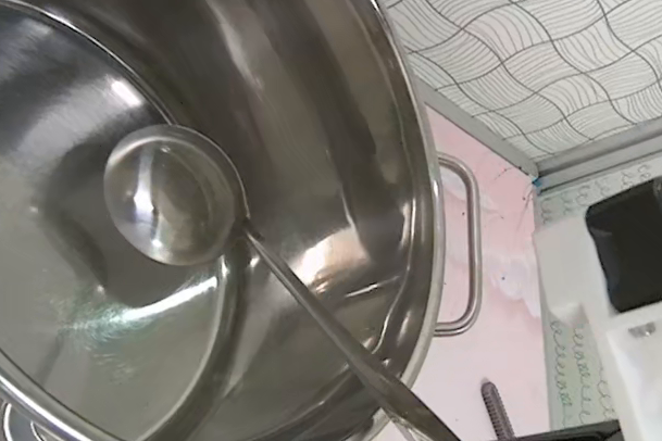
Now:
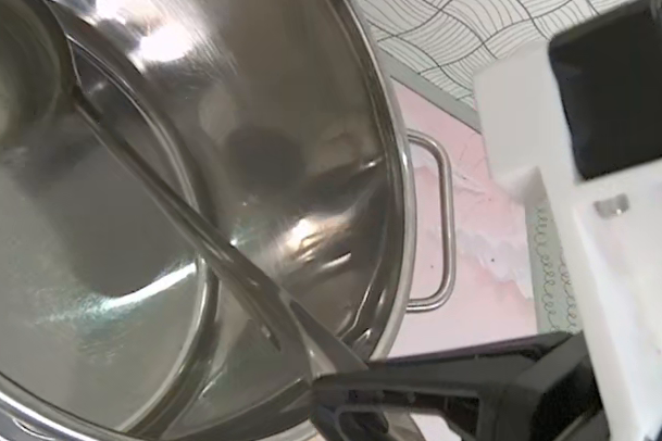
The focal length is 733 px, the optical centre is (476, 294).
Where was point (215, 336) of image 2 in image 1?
[233, 350]
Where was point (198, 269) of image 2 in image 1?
[218, 283]
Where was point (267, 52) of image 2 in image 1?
[305, 81]
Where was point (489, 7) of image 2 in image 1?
[511, 28]
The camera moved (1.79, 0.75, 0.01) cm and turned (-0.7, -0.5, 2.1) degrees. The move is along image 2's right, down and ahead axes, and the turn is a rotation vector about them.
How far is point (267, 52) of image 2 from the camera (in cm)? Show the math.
In image 1: (305, 81)
Lens distortion: small, but non-square pixels can throw off triangulation
Estimated depth ≈ 41.1 cm
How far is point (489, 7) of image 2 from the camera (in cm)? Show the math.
In image 1: (511, 28)
Lens distortion: small, but non-square pixels can throw off triangulation
Estimated depth ≈ 67.9 cm
